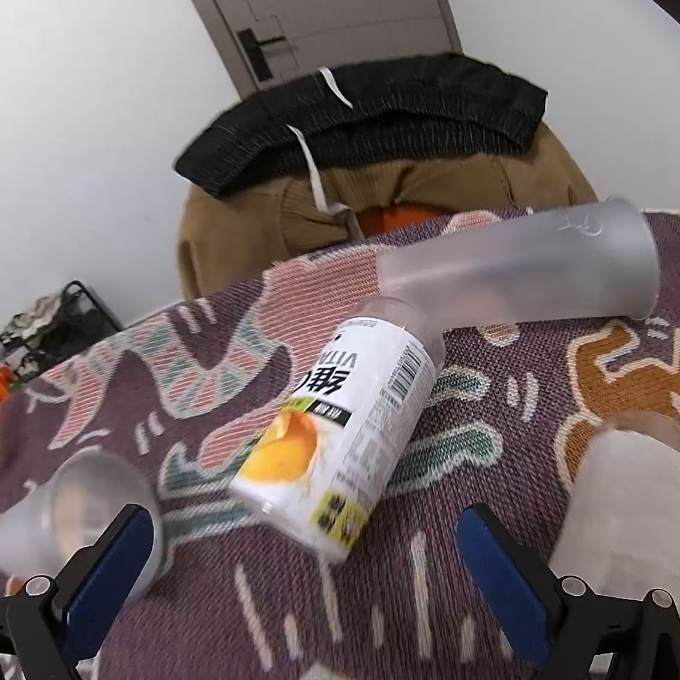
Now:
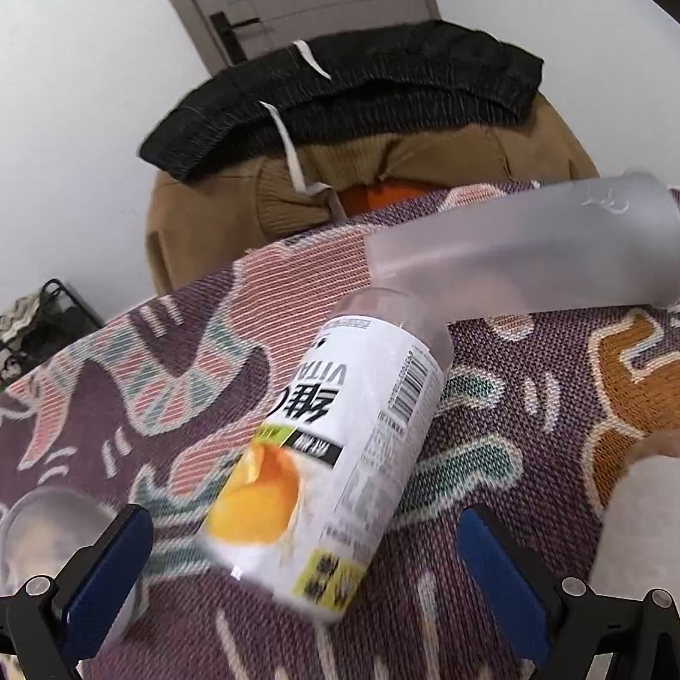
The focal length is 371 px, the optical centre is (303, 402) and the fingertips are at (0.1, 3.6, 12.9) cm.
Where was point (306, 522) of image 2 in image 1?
[321, 468]
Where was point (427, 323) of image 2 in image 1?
[426, 331]
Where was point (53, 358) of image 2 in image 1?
[91, 348]
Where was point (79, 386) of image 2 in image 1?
[116, 375]
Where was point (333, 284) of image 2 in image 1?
[349, 295]
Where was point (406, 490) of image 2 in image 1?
[402, 460]
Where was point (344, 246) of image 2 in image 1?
[359, 262]
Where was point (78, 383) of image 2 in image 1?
[116, 372]
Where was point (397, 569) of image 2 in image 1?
[394, 528]
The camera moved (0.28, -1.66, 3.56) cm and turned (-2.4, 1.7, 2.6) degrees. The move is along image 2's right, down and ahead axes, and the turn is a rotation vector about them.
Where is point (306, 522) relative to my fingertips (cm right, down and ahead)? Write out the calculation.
In image 1: (321, 468)
Lens distortion: small
With the camera's turn undone = (321, 468) rotated by (2.4, -1.7, -2.6) degrees = (313, 451)
Shift in y = 451 − 522 = -71 px
Pixels from centre = 451 − 402 = 49 px
Depth = (focal length × move down − pixels from centre × move ahead) ÷ shift = (371 × (-1.66) − 49 × 3.56) ÷ (-71) = (-615.86 − 174.44) ÷ (-71) = -790.3 ÷ (-71) = 11.1 cm
Right of the camera = (x − centre x) × depth ÷ focal length = (306 − 303) × 11.1 ÷ 371 = 0.1 cm
Down from the camera = (y − centre y) × depth ÷ focal length = (522 − 402) × 11.1 ÷ 371 = 3.6 cm
From the fingertips = (right, down, depth) − fingertips = (0.1, 3.6, 11.1) − (0.1, 3.6, 12.9) = (0.0, 0.0, -1.8) cm
Between the fingers? yes
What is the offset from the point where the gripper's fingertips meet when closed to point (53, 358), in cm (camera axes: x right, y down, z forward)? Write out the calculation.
In image 1: (91, 348)
Lens distortion: too large to triangulate
Depth by eye ≈ 25.7 cm
Right of the camera ≈ -21.0 cm
Down from the camera ≈ -3.6 cm
From the fingertips = (right, down, depth) − fingertips = (-21.0, -3.6, 25.7) − (0.1, 3.6, 12.9) = (-21.1, -7.2, 12.8) cm
Between the fingers? no
